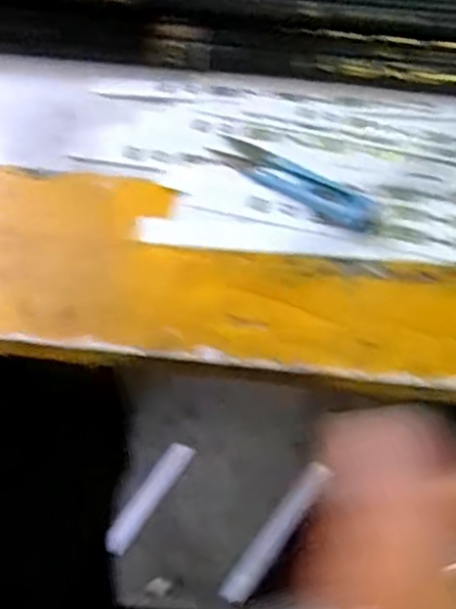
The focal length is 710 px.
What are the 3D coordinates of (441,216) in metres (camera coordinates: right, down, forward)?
(0.113, -0.047, 0.366)

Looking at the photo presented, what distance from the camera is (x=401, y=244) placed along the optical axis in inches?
13.86

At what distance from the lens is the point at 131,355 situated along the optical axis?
0.32 m

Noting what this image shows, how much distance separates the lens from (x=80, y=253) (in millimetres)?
357

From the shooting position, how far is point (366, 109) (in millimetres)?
418

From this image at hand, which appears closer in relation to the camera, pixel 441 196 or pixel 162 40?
pixel 441 196

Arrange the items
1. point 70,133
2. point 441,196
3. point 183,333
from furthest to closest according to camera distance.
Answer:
point 70,133, point 441,196, point 183,333

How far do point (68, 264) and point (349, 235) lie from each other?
0.14 meters

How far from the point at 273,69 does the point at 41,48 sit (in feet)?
0.50

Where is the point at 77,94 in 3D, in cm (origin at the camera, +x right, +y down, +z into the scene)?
(-9.3, -13.1, 43.6)

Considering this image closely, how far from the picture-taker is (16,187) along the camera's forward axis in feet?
1.27

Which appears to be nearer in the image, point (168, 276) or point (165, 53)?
point (168, 276)

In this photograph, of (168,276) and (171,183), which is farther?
(171,183)

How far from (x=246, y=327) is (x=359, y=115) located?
0.17m

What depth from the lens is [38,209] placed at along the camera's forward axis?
37.7cm

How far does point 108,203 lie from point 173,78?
0.363 ft

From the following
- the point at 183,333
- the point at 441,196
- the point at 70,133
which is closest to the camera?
the point at 183,333

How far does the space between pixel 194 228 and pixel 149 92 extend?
0.389 ft

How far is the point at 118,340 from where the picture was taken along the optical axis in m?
0.33

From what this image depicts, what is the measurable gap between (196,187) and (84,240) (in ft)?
0.22

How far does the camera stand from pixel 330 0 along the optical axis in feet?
1.47

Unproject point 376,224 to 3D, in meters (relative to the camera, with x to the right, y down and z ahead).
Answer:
(0.077, -0.042, 0.360)

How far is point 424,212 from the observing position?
366mm
